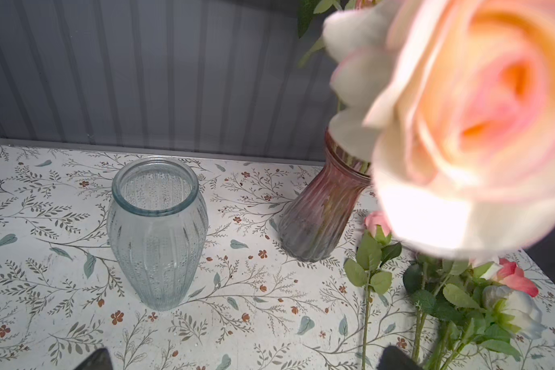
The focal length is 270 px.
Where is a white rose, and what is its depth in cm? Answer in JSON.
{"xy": [517, 308], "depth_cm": 42.4}
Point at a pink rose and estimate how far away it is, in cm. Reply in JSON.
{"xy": [509, 275], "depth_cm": 47.1}
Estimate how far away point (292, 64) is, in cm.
53.6
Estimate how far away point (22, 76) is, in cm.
49.2
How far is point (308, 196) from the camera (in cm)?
39.7
